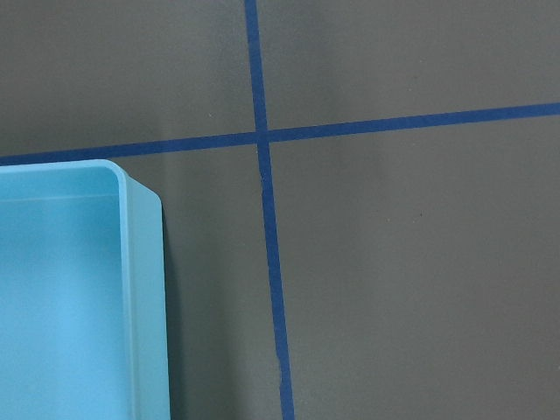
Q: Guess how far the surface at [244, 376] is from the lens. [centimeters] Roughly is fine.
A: around 34 cm
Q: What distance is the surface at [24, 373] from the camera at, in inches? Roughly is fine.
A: around 13 in
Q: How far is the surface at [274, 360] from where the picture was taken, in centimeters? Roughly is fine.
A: around 34 cm
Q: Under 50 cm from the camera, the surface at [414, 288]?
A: yes
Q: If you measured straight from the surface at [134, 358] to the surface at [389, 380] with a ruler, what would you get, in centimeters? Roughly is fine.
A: around 21 cm
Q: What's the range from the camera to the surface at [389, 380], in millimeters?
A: around 339 mm
